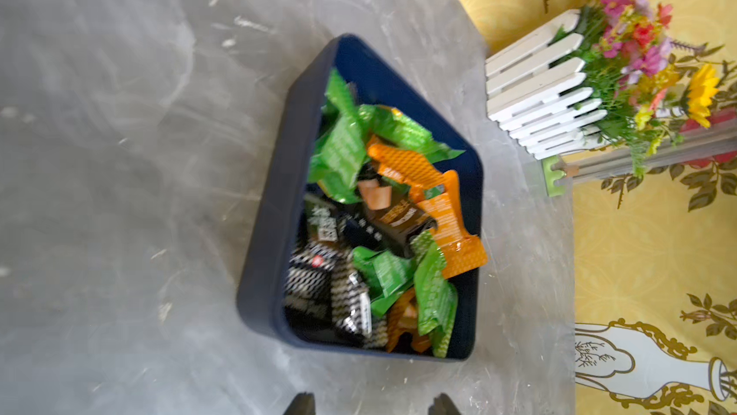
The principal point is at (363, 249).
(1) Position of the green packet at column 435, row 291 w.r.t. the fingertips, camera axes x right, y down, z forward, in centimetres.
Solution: (5.6, -1.5, 14.2)
